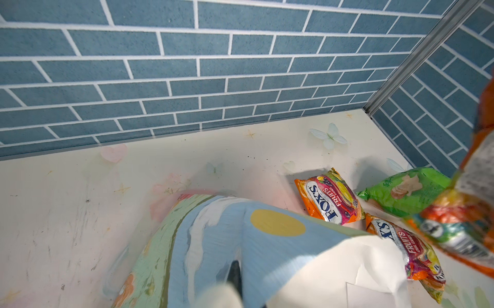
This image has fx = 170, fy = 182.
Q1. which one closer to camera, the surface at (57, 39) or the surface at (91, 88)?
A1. The surface at (57, 39).

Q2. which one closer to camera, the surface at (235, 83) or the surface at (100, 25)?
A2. The surface at (100, 25).

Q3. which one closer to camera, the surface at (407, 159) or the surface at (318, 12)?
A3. The surface at (318, 12).

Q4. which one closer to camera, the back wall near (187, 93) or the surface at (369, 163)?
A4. The back wall near (187, 93).

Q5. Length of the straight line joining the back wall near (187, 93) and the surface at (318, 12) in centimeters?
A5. 30.6 centimetres.

